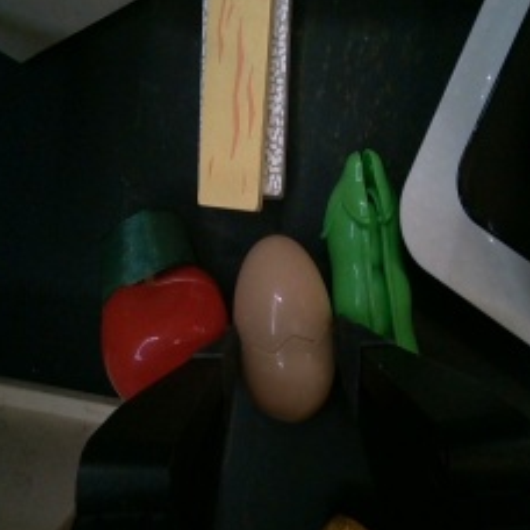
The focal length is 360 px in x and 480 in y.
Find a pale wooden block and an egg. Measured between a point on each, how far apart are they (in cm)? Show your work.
Pale wooden block: at (240, 87), depth ≈ 15.0 cm
Egg: at (282, 326), depth ≈ 13.6 cm
Offset in the image plane ≈ 7.5 cm
Depth offset = 15.0 − 13.6 = 1.4 cm
Distance = √(offset in the image plane² + depth offset²) = √(7.5² + 1.4²) = 7.6 cm
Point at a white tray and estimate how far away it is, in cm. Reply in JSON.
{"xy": [470, 180], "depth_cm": 14.1}
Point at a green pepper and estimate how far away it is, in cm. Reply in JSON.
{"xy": [370, 249], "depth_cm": 15.2}
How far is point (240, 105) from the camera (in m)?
0.150
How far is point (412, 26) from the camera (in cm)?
16.9
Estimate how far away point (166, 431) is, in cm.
7.8
